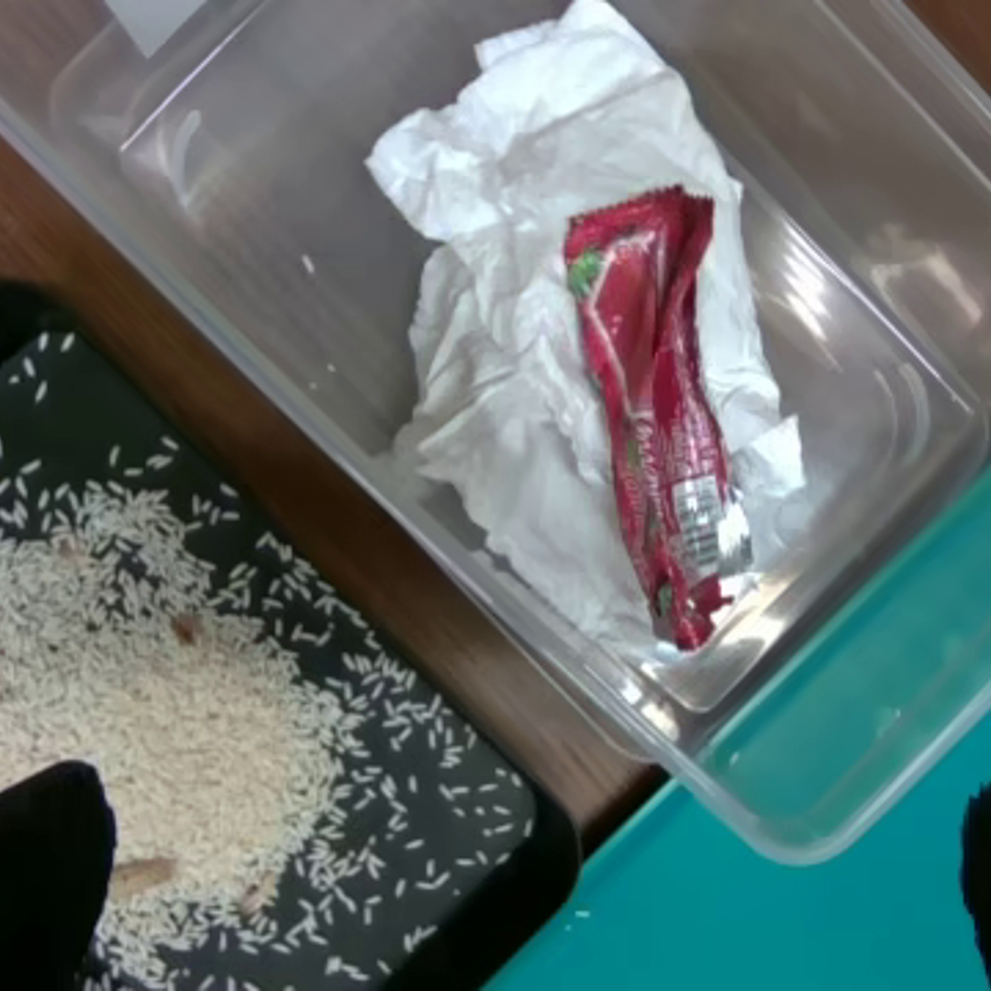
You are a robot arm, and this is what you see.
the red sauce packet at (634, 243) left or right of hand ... Right.
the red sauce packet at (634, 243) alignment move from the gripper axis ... Right 28 millimetres, up 22 millimetres.
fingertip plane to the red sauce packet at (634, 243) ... 209 millimetres.
